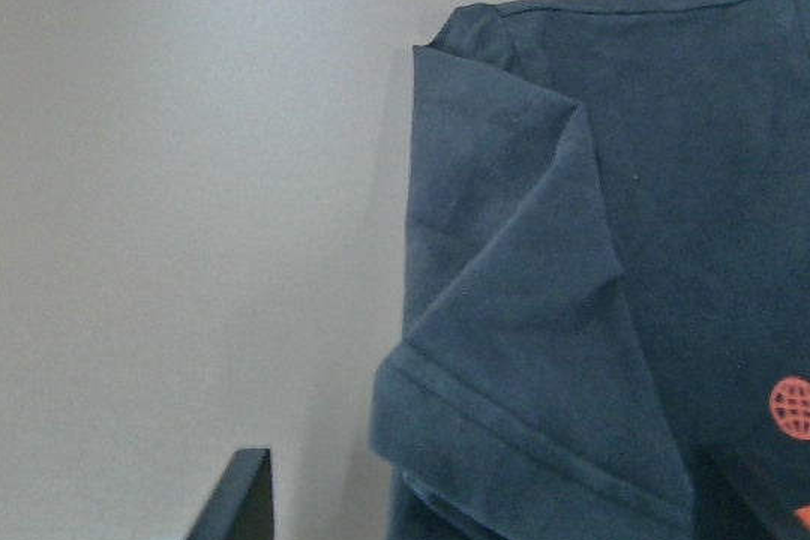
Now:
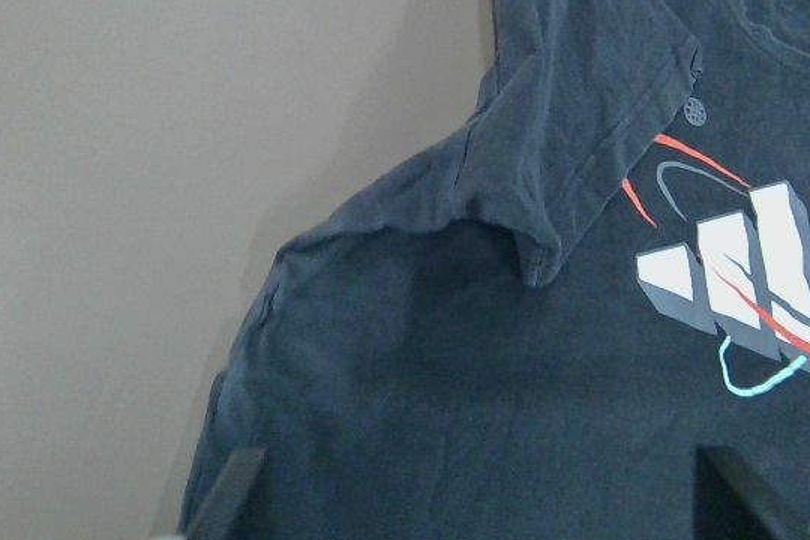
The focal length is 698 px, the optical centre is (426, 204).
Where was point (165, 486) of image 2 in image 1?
out of view
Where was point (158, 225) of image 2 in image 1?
out of view
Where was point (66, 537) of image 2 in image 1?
out of view
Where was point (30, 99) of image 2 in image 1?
out of view
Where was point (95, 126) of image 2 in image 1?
out of view
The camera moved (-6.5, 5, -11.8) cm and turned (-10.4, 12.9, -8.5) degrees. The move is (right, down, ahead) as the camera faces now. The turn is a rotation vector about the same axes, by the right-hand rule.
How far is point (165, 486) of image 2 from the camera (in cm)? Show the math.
Match in image 1: out of view, so can't triangulate
Estimated depth ≈ 24.4 cm
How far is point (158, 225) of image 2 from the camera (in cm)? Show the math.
Match in image 1: out of view, so can't triangulate
Estimated depth ≈ 27.4 cm
